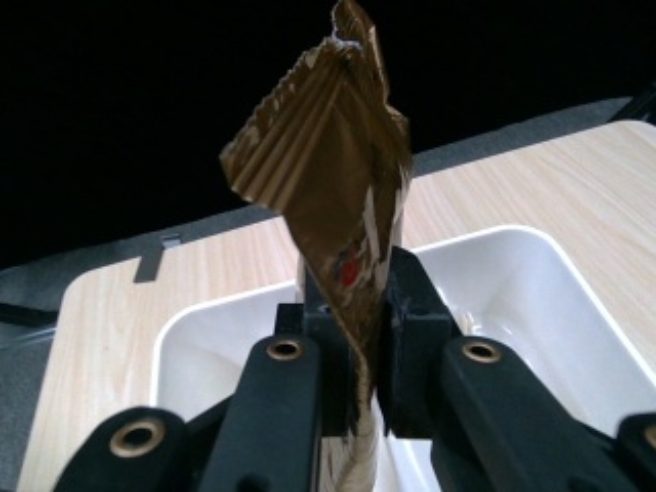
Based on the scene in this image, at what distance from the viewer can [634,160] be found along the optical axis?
1.381 feet

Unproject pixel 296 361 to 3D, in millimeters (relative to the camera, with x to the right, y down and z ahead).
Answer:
(-5, 18, 69)

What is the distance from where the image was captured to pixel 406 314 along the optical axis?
76mm

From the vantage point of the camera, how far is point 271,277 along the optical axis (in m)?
0.398

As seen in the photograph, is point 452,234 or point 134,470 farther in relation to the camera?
point 452,234

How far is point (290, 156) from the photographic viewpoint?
6.2 centimetres

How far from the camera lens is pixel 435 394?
0.075m

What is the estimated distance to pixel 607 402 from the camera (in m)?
0.233

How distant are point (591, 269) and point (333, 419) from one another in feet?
1.109

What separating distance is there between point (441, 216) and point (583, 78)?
0.985 meters

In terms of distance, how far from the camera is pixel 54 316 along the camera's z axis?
4.097ft

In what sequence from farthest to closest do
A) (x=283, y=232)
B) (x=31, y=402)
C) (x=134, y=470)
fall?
(x=31, y=402), (x=283, y=232), (x=134, y=470)

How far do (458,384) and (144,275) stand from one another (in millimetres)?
405

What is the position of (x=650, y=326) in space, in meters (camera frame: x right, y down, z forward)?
(0.222, 0.056, 0.312)

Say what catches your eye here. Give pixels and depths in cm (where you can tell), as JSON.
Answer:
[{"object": "crinkled packet", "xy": [345, 195]}, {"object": "tray", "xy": [517, 255], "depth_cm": 27.9}]

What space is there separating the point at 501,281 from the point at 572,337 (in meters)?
0.057

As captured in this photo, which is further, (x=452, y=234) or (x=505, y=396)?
(x=452, y=234)

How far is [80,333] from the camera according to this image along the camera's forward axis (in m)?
0.387
